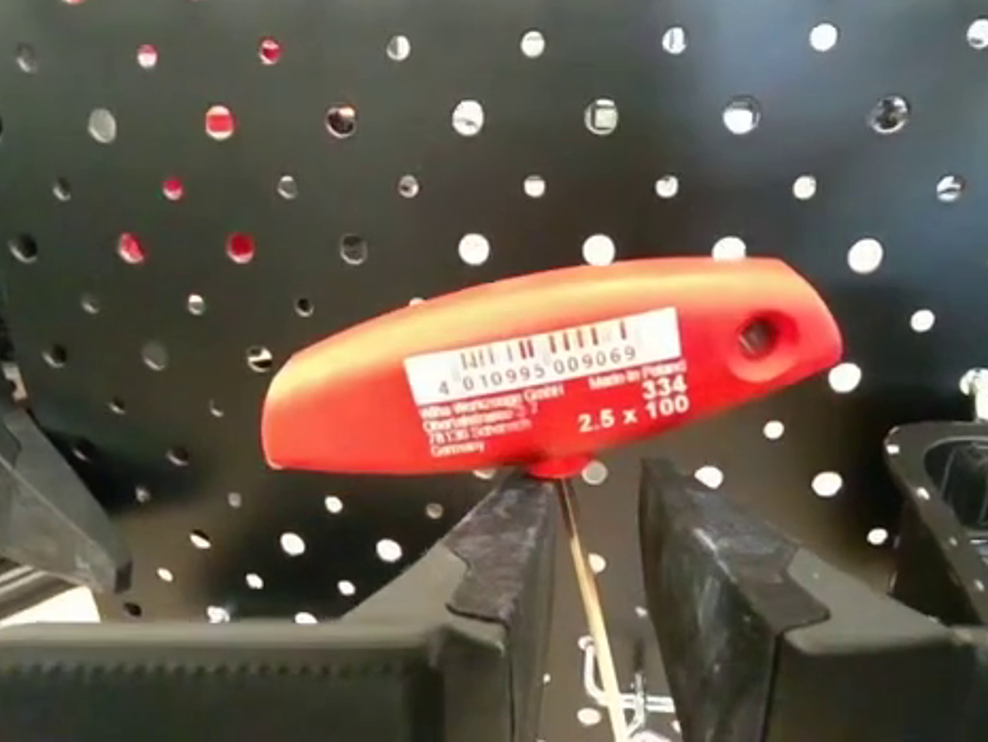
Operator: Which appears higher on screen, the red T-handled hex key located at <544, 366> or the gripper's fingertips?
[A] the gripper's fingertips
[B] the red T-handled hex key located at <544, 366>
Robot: B
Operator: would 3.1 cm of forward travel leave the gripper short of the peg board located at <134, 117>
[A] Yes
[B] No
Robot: A
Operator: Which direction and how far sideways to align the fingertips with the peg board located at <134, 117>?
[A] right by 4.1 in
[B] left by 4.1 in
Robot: B
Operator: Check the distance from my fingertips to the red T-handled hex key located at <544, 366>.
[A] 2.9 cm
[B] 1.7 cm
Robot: A
